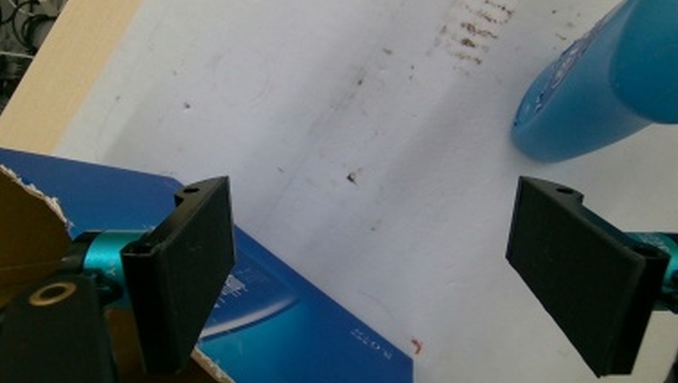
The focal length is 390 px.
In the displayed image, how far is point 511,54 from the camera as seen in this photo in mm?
289

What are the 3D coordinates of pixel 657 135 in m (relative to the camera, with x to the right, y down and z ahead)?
(0.222, -0.039, 0.271)

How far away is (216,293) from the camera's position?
0.095m

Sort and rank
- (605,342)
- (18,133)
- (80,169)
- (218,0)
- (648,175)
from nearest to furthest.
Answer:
1. (605,342)
2. (80,169)
3. (648,175)
4. (218,0)
5. (18,133)

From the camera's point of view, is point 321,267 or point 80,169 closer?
point 80,169

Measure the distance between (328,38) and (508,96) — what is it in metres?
0.146

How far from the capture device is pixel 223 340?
0.165m

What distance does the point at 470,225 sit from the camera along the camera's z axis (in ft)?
0.946

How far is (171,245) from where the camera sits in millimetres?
72

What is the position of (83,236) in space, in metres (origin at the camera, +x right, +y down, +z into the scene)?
(-0.052, 0.009, 0.079)

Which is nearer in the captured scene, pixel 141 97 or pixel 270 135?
pixel 270 135

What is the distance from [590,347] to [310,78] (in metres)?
0.278

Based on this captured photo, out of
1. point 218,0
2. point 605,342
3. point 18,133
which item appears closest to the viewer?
point 605,342

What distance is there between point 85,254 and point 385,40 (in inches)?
11.01

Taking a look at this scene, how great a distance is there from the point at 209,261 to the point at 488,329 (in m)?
0.252

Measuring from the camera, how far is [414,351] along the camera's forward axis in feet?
0.953

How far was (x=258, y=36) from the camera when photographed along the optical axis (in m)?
0.325

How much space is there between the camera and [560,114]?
201 mm

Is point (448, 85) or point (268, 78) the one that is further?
point (268, 78)

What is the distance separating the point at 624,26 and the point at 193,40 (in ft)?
1.014

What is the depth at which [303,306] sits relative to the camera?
0.253 m

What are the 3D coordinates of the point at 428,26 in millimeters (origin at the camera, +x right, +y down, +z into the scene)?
(69, -128, 301)

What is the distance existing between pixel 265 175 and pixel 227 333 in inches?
6.52
